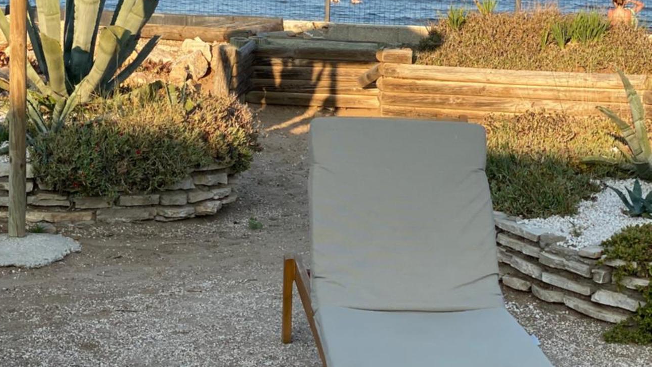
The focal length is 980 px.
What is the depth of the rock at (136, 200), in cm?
603.5
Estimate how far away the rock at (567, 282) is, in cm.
486.7
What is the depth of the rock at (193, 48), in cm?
940.6
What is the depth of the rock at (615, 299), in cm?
465.2
